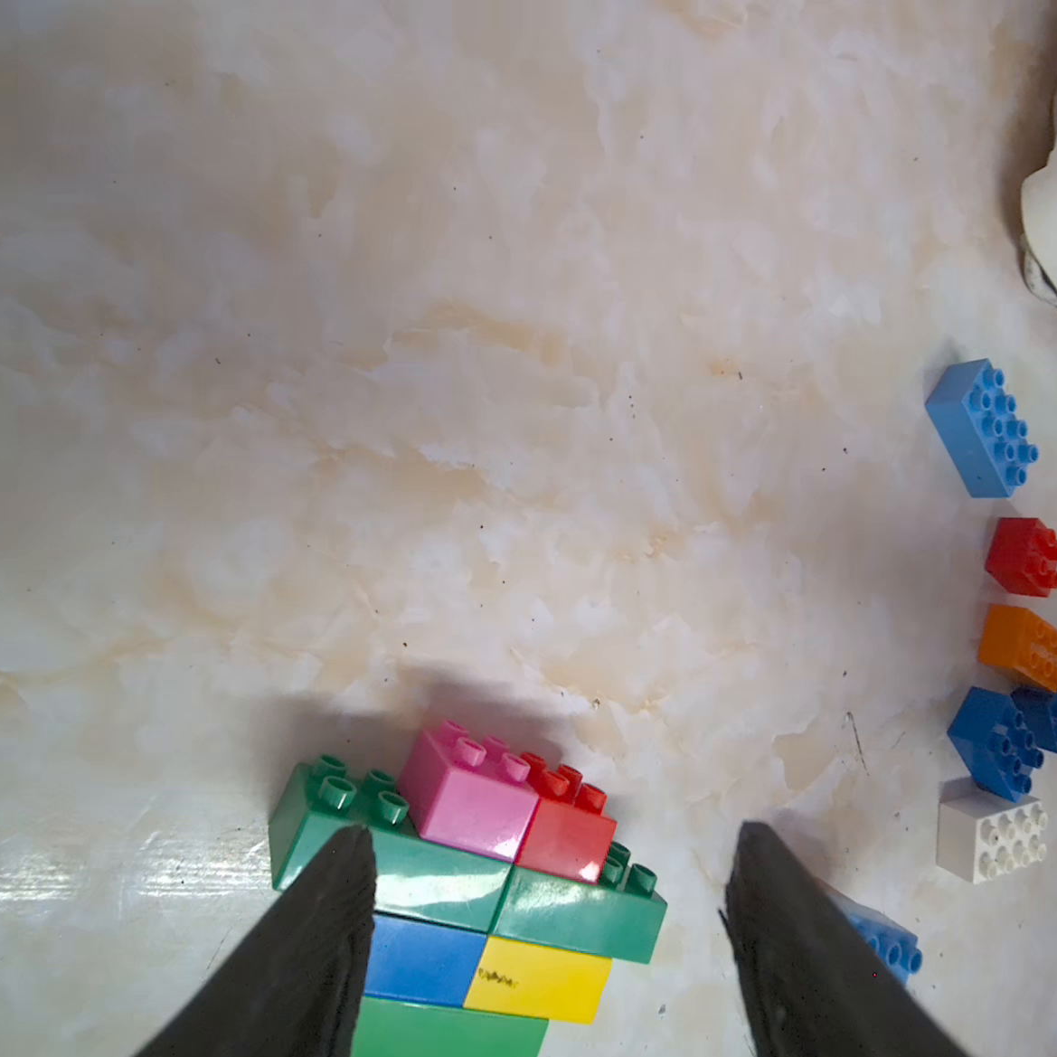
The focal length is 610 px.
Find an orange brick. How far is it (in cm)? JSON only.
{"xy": [1023, 646], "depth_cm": 32.7}
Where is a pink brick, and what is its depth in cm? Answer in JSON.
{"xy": [463, 781], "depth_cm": 16.9}
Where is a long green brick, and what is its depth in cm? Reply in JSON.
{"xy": [439, 883], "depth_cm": 16.7}
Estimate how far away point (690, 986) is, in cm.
25.0
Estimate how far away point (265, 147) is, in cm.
17.1
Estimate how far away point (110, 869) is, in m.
0.16
